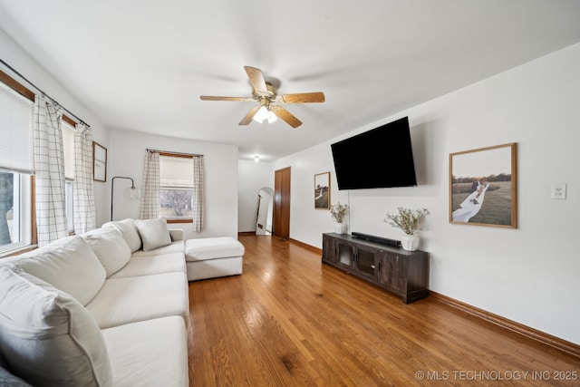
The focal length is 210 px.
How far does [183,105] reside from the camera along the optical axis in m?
2.88

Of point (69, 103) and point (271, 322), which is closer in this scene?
point (271, 322)

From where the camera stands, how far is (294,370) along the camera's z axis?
1497mm

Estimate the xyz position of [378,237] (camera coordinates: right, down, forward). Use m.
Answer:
(1.34, 0.67, 3.22)

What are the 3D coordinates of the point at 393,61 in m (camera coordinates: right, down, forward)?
(0.94, -1.19, 1.91)

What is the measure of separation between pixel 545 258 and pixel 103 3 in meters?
3.92

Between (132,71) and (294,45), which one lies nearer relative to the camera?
(294,45)

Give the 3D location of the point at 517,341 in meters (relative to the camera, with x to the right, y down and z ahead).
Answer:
(1.98, 1.29, 1.85)

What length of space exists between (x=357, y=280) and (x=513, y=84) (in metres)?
2.83

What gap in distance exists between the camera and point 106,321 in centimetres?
127

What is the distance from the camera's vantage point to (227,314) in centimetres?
216

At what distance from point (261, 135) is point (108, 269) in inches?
123

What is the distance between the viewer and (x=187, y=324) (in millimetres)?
1541

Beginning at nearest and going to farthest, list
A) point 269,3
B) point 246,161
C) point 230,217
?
point 269,3 < point 230,217 < point 246,161

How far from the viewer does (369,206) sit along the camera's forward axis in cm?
356

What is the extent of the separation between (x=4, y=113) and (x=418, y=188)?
4186mm

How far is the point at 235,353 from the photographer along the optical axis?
5.34 ft

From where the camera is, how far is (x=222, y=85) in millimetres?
2336

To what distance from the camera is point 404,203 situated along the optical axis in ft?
9.82

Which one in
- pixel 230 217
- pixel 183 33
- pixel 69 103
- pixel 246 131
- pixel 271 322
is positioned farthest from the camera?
pixel 230 217

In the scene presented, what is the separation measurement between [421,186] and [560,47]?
5.27 ft

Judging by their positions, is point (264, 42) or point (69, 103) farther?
point (69, 103)

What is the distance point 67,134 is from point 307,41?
305 cm
